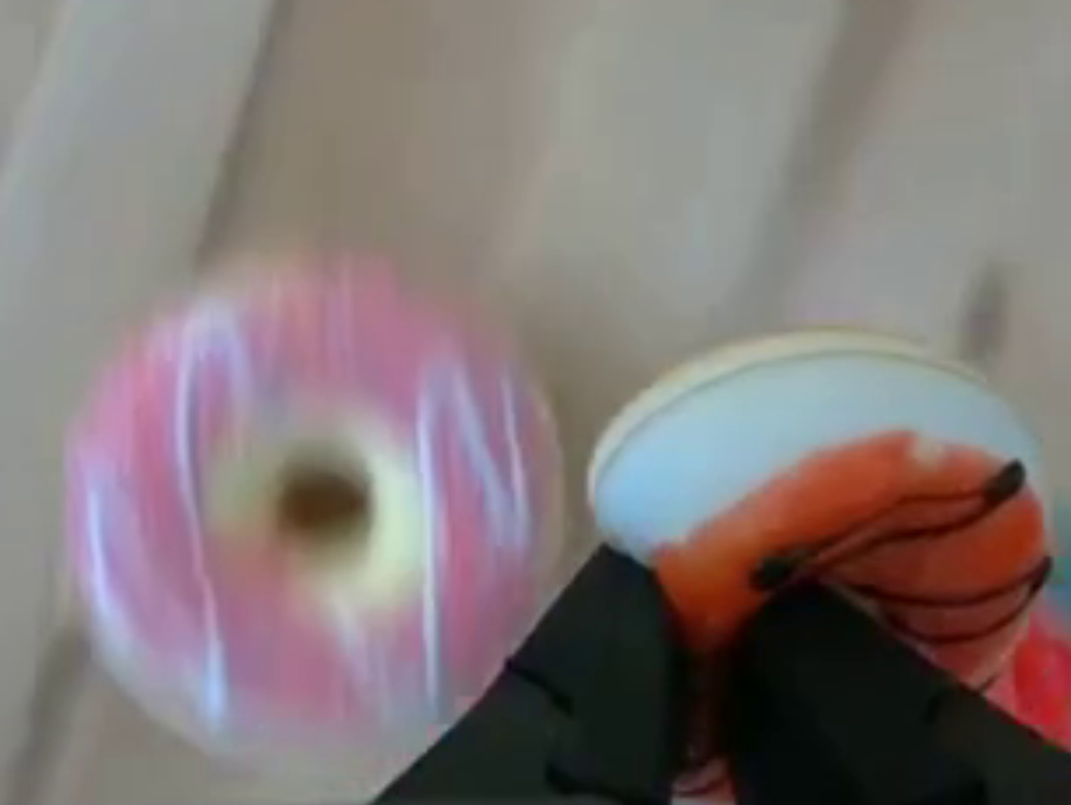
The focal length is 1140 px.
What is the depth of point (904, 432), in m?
0.093
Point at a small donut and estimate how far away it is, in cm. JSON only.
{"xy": [817, 460], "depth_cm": 9.2}
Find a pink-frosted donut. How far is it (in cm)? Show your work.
Position in the image: (295, 624)
Opposite edges: (67, 517), (559, 487)
Size in pixels = sqrt((559 - 67)^2 + (517 - 487)^2) = 493 px
Actual size ≈ 8.4 cm
Depth = focal length * actual size / size in pixels = 1140 * 8.4 / 493 = 19.4 cm
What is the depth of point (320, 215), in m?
0.212
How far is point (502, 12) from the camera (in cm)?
21.0
